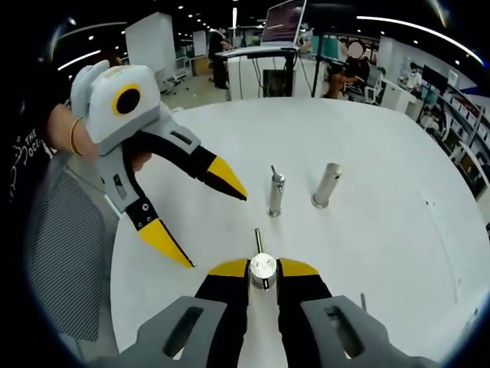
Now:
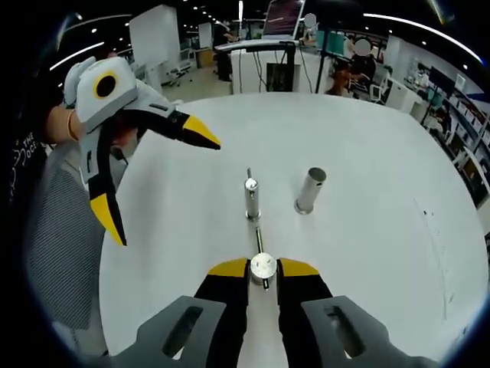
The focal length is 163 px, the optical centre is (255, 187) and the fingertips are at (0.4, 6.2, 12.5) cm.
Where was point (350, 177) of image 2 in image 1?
[357, 173]
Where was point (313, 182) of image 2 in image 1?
[331, 176]
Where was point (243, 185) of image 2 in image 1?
[270, 180]
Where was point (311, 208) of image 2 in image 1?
[327, 202]
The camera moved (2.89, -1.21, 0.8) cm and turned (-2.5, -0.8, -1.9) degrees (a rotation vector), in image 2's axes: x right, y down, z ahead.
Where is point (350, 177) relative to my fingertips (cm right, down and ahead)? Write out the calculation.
In image 1: (357, 173)
Lens distortion: too large to triangulate
Depth by eye ≈ 23.9 cm
Right of the camera ≈ 15.9 cm
Down from the camera ≈ -1.6 cm
Offset = (right, down, depth) - fingertips = (15.9, -1.6, 23.9) - (0.4, 6.2, 12.5) = (15.5, -7.8, 11.4) cm
Would the fingertips close on that exact spot? no
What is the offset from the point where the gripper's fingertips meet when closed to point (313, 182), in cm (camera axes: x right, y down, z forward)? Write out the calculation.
In image 1: (331, 176)
Lens distortion: too large to triangulate
Depth by eye ≈ 15.7 cm
Right of the camera ≈ 5.8 cm
Down from the camera ≈ -0.5 cm
Offset = (right, down, depth) - fingertips = (5.8, -0.5, 15.7) - (0.4, 6.2, 12.5) = (5.4, -6.7, 3.2) cm
Would the fingertips close on that exact spot? no
